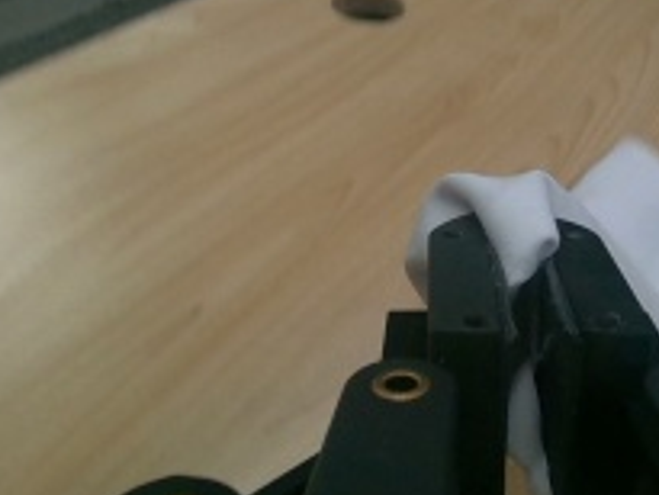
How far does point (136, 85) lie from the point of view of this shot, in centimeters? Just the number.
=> 39.2
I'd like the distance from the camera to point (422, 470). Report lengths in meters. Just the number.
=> 0.060
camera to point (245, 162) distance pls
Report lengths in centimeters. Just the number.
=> 34.9
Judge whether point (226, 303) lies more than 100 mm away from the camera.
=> Yes
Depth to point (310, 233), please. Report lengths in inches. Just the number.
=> 12.5
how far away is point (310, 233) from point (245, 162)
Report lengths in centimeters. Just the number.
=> 5.7
